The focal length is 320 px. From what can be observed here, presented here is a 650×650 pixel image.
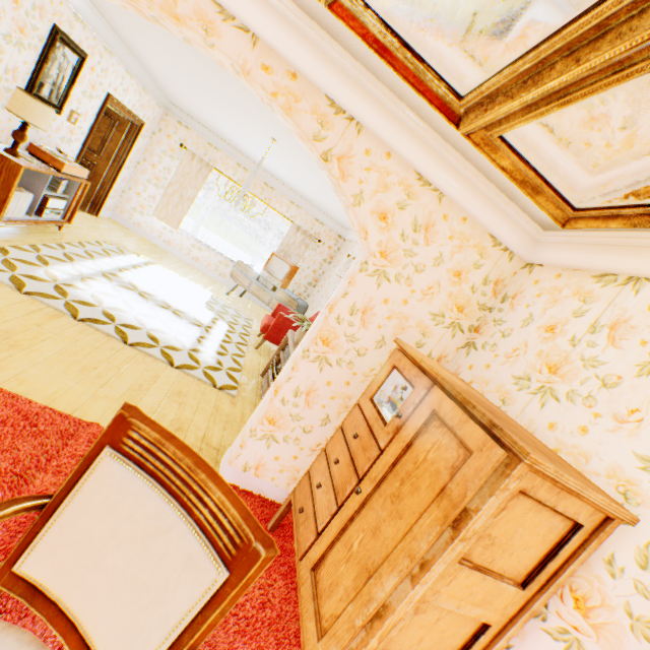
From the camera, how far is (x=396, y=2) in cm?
146

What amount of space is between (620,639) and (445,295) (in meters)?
2.04

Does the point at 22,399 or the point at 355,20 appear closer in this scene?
the point at 355,20

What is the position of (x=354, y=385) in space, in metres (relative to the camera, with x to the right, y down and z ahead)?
(0.26, 0.52, 2.77)

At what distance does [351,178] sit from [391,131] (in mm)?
393

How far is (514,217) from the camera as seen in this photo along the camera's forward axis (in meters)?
2.47

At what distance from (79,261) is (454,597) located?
5.96m

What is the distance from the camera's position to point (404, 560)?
4.48 feet

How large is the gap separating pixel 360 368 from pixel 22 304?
350 centimetres

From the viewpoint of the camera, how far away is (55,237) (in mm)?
5273

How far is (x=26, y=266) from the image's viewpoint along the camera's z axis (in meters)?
3.95

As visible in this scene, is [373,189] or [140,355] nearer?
[373,189]

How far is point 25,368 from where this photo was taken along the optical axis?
2.66 metres

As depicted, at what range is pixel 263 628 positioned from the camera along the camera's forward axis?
199 centimetres

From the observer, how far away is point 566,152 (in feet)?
5.42

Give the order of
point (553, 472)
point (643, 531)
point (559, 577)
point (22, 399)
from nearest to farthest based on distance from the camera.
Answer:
point (553, 472)
point (643, 531)
point (559, 577)
point (22, 399)

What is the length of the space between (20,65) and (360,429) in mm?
5954

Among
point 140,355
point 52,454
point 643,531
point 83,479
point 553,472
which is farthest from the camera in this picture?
point 140,355

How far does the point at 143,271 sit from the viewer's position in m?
6.21

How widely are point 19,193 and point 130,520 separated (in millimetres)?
5366

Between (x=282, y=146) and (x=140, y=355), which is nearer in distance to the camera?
(x=140, y=355)

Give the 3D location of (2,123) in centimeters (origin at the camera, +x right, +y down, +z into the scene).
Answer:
(-424, -265, 427)

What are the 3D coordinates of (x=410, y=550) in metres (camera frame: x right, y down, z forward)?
(0.36, 0.95, 1.36)
